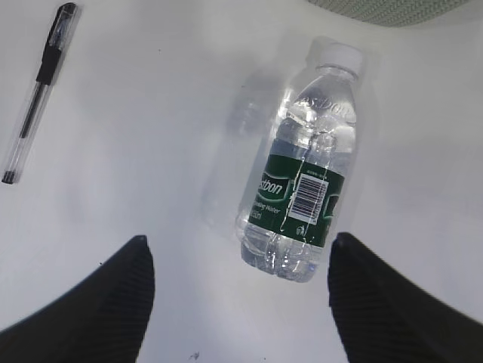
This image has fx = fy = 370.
**Question:** With x increasing rightward, is the step dx from the image centre to the cap seen at (348, 57) positive?
**Answer:** yes

**Question:** Is the horizontal gap from the cap seen at (348, 57) to the left edge bigger than half the image width?
**Answer:** yes

